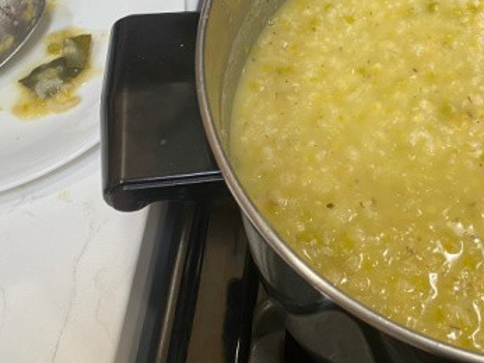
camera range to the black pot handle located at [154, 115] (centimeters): 43.6
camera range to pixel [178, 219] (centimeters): 49.4
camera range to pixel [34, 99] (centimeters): 50.5
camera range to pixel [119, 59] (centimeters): 44.8
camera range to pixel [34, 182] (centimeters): 47.8
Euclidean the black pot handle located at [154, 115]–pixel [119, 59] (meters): 0.029
